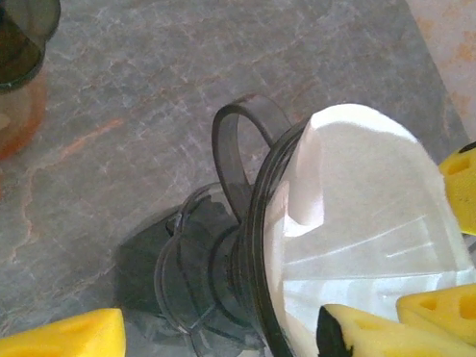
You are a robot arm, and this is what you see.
The horizontal offset in the image from the tool tip to the white coffee filter seen at (x=362, y=230) is 6.3 centimeters to the right.
The white coffee filter seen at (x=362, y=230) lies ahead of the gripper tips, along the gripper axis, by 7.4 centimeters.
